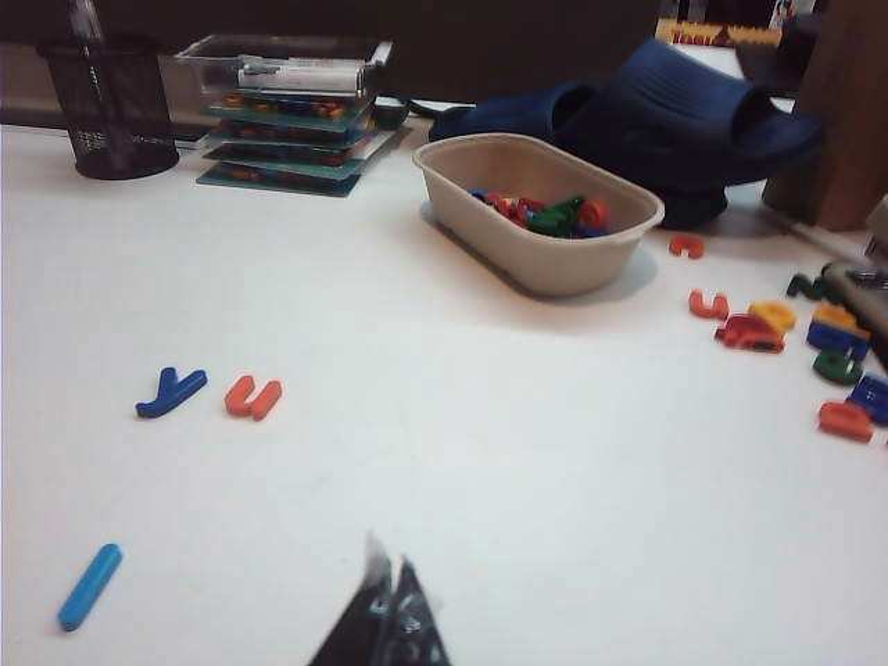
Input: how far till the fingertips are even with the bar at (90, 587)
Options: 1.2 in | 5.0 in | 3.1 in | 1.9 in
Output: 3.1 in
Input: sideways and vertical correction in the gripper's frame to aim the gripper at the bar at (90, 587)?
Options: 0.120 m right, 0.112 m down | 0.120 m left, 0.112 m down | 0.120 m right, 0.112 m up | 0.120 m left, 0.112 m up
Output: 0.120 m left, 0.112 m down
